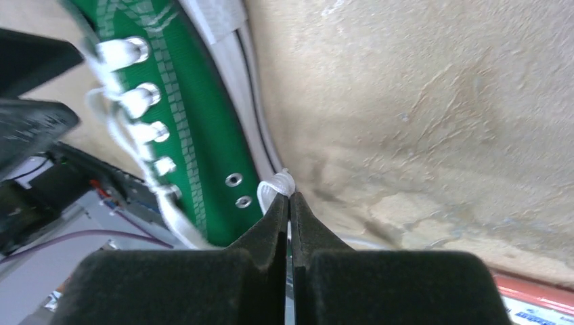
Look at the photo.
how far away is the point at (x=168, y=22) from the shoe seen at (x=196, y=135) approximately 48 millimeters
which one is more distant the shoe seen at (x=196, y=135) or the point at (x=515, y=32) the shoe seen at (x=196, y=135)
Work out how far the point at (x=84, y=149) is from the camera's viewpoint. approximately 416 millimeters
